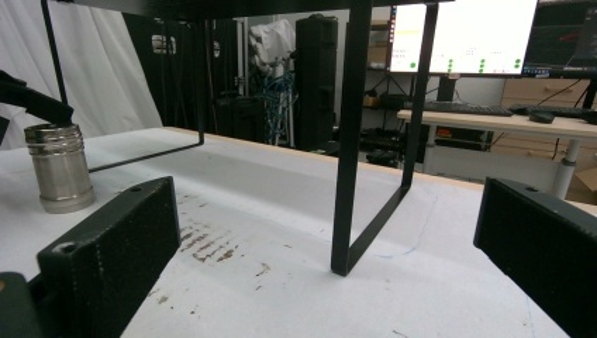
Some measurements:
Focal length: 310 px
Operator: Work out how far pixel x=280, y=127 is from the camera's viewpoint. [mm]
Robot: 2426 millimetres
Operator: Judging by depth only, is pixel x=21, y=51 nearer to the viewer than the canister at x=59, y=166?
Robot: no
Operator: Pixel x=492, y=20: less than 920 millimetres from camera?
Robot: no
